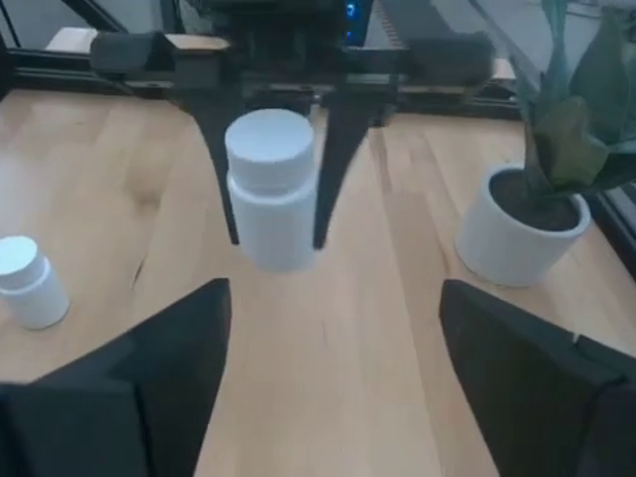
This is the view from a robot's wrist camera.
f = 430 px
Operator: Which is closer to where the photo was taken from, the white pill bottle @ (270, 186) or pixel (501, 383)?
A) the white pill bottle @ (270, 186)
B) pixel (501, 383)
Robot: B
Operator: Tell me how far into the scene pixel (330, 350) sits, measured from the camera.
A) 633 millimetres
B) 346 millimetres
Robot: B
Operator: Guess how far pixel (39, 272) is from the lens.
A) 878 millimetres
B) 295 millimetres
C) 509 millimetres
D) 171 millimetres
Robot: B
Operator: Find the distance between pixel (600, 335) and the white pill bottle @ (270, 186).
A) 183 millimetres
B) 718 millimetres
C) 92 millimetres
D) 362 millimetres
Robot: D
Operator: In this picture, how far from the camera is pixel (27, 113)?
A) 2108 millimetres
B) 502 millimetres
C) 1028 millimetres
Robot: B
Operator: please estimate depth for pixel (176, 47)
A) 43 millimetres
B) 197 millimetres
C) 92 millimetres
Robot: B
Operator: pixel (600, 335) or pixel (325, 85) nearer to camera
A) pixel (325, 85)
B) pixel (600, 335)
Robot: A
